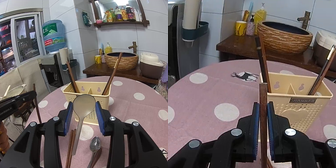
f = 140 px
The woven basin at (285, 37) vs the cream utensil holder at (299, 106): how much deeper into the scene is the first? 0.471 m
What is the Euclidean distance between the pink dotted table at (192, 113) and the dark wooden chopstick at (263, 144)? 0.291 m
Which has the larger distance to the camera, pixel (213, 30) or the dark wooden chopstick at (263, 144)? Pixel (213, 30)
How far off is pixel (227, 83) from whoever took this picture? 0.487 m
